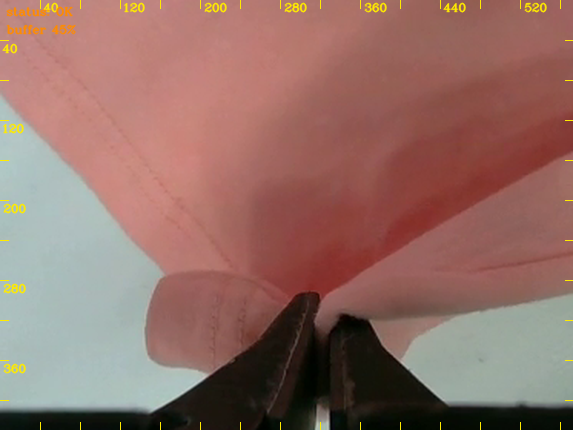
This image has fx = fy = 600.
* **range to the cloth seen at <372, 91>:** 18.2 cm
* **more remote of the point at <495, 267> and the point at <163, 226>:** the point at <163, 226>
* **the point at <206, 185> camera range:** 21.3 cm
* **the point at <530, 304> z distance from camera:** 20.0 cm
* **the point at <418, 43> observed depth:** 17.4 cm
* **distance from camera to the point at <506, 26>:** 16.7 cm
